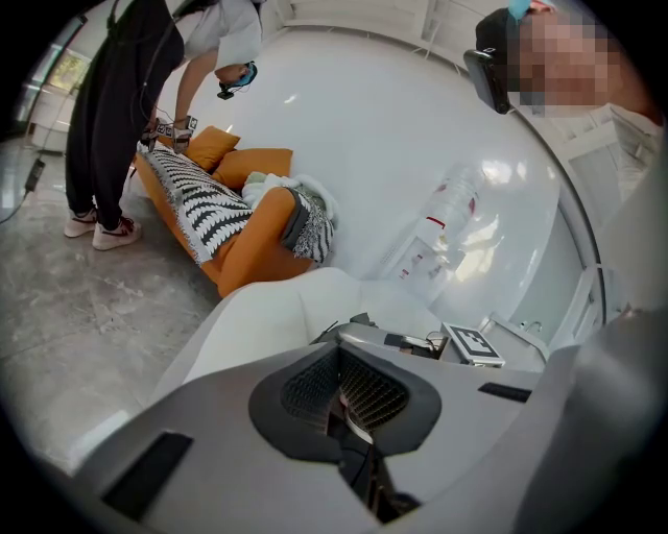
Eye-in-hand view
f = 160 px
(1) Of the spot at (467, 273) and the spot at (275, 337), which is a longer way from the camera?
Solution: The spot at (467, 273).
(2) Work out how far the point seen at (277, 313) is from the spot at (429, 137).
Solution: 1.393 meters.
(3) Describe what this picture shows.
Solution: A fisheye view shows a person in a white top and dark trousers bending over an orange sofa with a black-and-white patterned blanket, while another person with a blurred face is at the upper right and grey equipment fills the foreground.
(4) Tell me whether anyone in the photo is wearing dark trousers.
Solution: Yes, the person standing at the left is wearing dark trousers.
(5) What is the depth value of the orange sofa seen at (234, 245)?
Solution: 0.403 meters.
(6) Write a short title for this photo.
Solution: Fisheye view of a bright room
